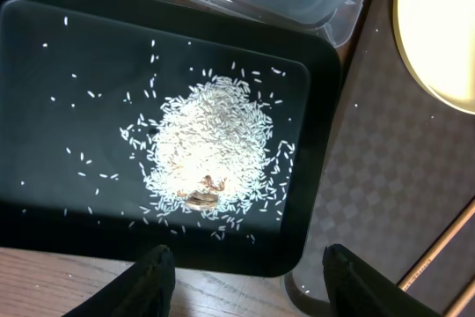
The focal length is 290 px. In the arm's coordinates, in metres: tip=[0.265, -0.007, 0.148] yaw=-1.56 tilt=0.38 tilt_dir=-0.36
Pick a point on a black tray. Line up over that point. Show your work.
Black tray: pixel (16, 106)
Spot straight below the gripper: (220, 179)
Offset right in the image: about -0.158 m
Offset up in the image: about 0.060 m
Image right, in the arm's axes = (cos(yaw), sin(yaw)) = (cos(-1.56), sin(-1.56)) = (0.011, -1.000)
Image up, in the arm's axes = (-sin(yaw), cos(yaw)) = (1.000, 0.011)
Move = offset right * image right + offset up * image up = -0.158 * (0.011, -1.000) + 0.060 * (1.000, 0.011) = (0.058, 0.159) m
New position = tip + move = (0.265, -0.007) + (0.058, 0.159) = (0.323, 0.152) m
Length of the move = sqrt(0.058^2 + 0.159^2) = 0.169 m
Lined up already (within 0.02 m)? 0.169 >= 0.02, so no
